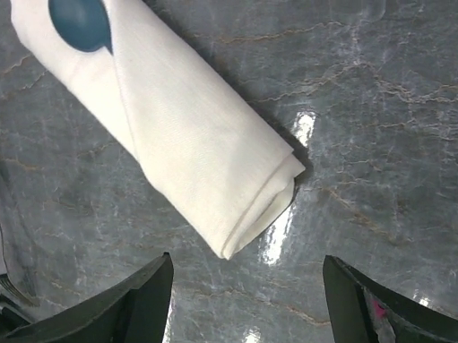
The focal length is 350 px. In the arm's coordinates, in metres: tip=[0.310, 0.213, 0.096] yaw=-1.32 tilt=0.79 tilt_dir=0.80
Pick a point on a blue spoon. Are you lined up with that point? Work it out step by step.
Blue spoon: at (81, 22)
Where the gripper would land if it went straight down: (310, 223)
Gap right in the image ~ -0.151 m
Gap up in the image ~ 0.129 m
Image right, in the arm's axes = (cos(yaw), sin(yaw)) = (cos(-1.32), sin(-1.32)) = (0.248, -0.969)
Image up, in the arm's axes = (-sin(yaw), cos(yaw)) = (0.969, 0.248)
Move = gap right * image right + gap up * image up = -0.151 * (0.248, -0.969) + 0.129 * (0.969, 0.248) = (0.088, 0.178) m
Target = tip + move = (0.310, 0.213) + (0.088, 0.178) = (0.398, 0.391) m
Distance to move = sqrt(0.088**2 + 0.178**2) = 0.199 m
Lined up (within 0.02 m)? 0.199 >= 0.02, so no
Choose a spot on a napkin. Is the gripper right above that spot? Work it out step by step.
Napkin: at (204, 150)
Where the gripper would land if it went straight down: (310, 223)
Gap right in the image ~ -0.056 m
Gap up in the image ~ 0.046 m
Image right, in the arm's axes = (cos(yaw), sin(yaw)) = (cos(-1.32), sin(-1.32)) = (0.248, -0.969)
Image up, in the arm's axes = (-sin(yaw), cos(yaw)) = (0.969, 0.248)
Move = gap right * image right + gap up * image up = -0.056 * (0.248, -0.969) + 0.046 * (0.969, 0.248) = (0.031, 0.066) m
Target = tip + move = (0.310, 0.213) + (0.031, 0.066) = (0.341, 0.279) m
Distance to move = sqrt(0.031**2 + 0.066**2) = 0.073 m
Lined up (within 0.02 m)? 0.073 >= 0.02, so no
